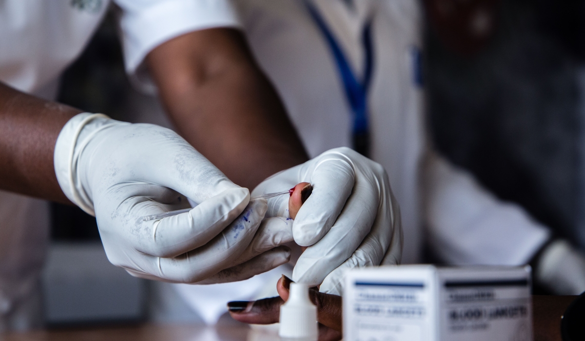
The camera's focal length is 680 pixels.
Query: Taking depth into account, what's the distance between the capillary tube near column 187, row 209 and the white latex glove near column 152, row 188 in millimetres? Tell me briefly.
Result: Estimated: 37 millimeters.
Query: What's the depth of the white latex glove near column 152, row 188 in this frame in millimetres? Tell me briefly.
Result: I'd say 459 millimeters.
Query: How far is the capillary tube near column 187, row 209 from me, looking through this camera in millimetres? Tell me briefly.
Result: Somewhere near 437 millimeters.
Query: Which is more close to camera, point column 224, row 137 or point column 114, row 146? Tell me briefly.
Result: Pretty sure it's point column 114, row 146.
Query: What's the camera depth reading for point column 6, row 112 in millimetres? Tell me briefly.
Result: Looks like 511 millimeters.
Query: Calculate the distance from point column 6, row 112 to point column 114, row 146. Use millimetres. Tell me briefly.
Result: Around 106 millimeters, point to point.
